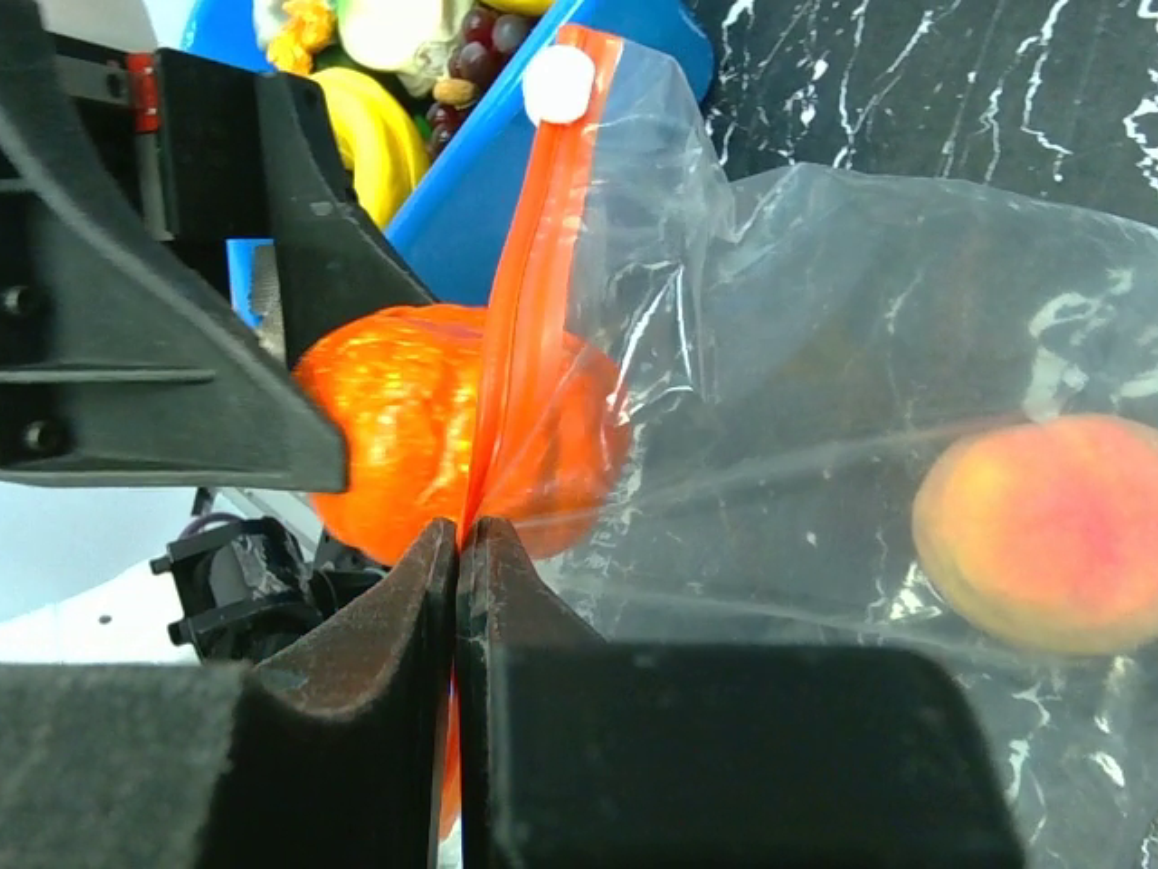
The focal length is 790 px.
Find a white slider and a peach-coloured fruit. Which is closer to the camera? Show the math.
White slider: at (556, 85), depth ≈ 14.9 cm
Peach-coloured fruit: at (1075, 529), depth ≈ 26.9 cm
Depths: 14.9 < 26.9
Closer: white slider
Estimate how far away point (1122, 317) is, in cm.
26.9
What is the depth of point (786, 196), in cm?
34.7
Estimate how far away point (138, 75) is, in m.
0.204
